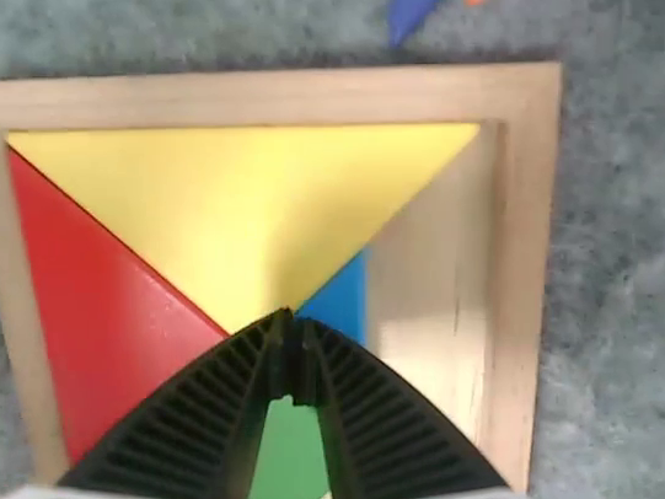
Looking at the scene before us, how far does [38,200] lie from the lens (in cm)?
12.5

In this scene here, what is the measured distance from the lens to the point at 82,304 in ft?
0.44

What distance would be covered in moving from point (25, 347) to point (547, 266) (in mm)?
126

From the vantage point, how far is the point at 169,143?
118mm

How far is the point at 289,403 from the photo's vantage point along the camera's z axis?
0.450ft

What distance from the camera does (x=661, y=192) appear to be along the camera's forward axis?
0.383ft

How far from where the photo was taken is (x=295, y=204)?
12.1 cm

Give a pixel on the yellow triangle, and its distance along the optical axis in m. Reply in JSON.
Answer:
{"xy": [248, 204], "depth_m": 0.122}

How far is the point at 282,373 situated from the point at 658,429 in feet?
0.30

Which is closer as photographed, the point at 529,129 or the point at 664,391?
the point at 529,129

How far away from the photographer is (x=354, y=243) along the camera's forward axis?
0.405 ft

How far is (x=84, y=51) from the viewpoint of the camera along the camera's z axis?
117mm

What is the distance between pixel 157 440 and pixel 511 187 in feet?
0.26

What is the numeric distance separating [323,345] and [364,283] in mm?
18

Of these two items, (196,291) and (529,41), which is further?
(196,291)

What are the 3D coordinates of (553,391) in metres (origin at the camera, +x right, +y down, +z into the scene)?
(0.052, 0.033, 0.134)

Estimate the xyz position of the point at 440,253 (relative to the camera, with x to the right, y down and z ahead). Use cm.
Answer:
(2.4, 0.1, 12.3)
